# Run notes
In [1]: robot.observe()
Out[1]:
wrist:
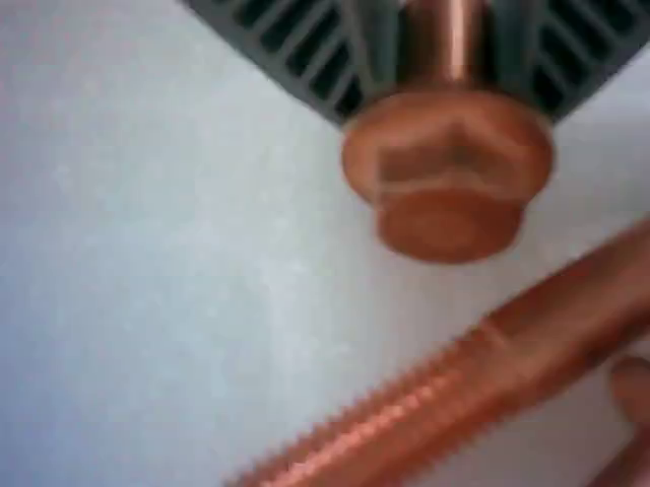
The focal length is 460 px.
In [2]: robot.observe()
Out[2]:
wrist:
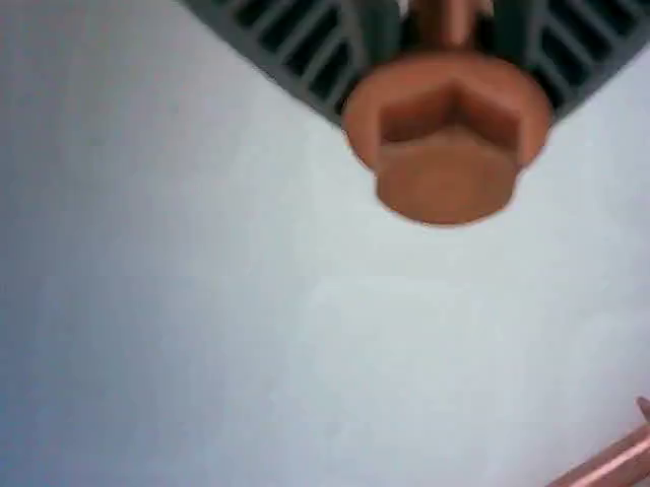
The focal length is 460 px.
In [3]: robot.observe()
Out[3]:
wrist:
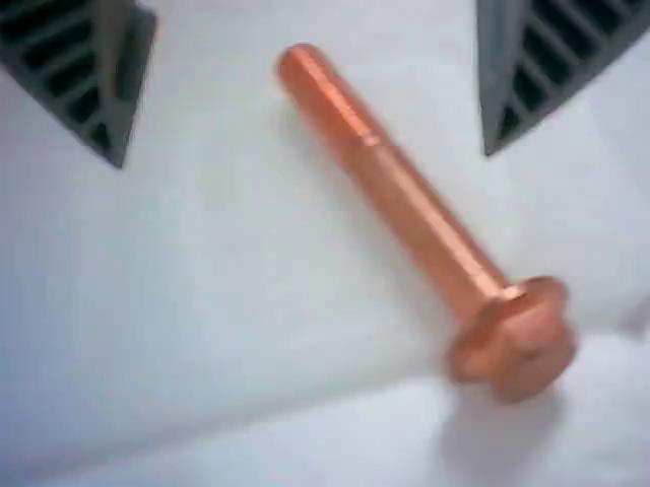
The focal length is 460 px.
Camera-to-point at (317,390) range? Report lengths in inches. 8.2
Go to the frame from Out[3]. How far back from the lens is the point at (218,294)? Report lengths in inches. 7.4
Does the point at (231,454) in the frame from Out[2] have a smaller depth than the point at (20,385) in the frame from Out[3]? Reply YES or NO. NO.
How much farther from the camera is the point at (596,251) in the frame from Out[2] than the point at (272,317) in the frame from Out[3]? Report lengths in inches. 2.7
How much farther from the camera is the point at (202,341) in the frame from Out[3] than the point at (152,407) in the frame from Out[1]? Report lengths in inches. 1.3
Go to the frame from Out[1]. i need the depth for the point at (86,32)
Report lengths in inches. 4.6
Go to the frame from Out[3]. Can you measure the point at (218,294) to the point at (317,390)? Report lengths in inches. 2.5
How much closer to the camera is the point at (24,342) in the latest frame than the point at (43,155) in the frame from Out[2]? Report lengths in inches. 1.7
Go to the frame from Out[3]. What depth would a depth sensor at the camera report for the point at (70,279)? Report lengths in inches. 7.3
